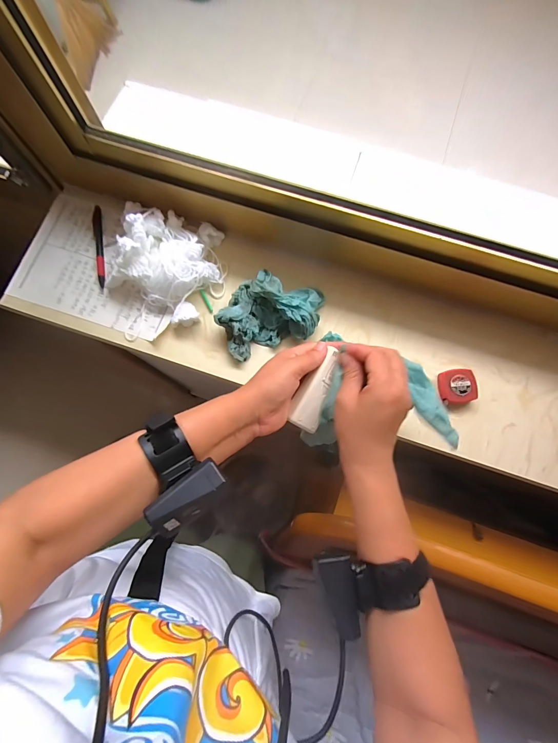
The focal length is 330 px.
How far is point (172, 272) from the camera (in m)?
0.435
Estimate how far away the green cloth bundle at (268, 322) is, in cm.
46.2
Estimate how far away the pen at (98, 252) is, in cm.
50.5
